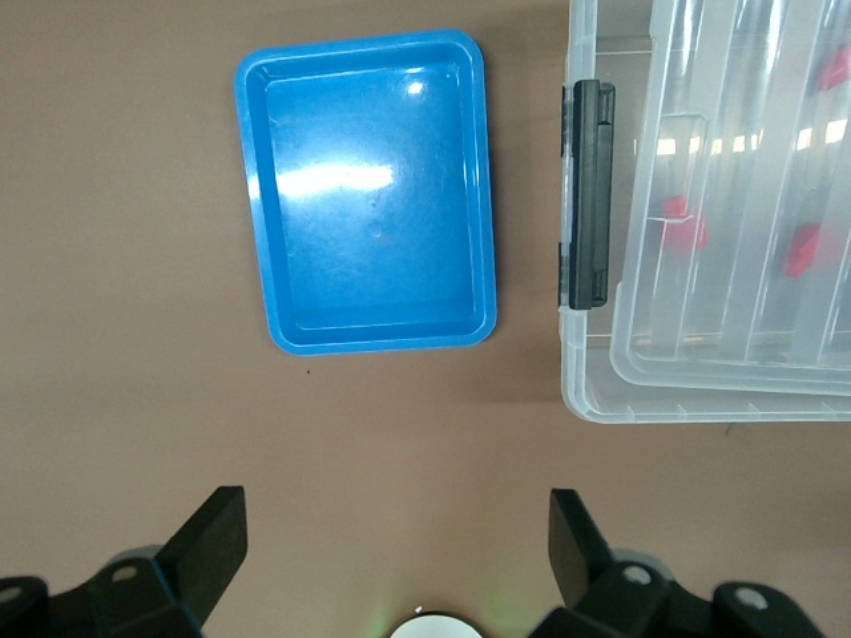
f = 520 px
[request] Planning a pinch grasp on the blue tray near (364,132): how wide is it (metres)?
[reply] roughly 0.264 m
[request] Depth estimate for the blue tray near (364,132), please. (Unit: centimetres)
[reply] roughly 57.1 cm
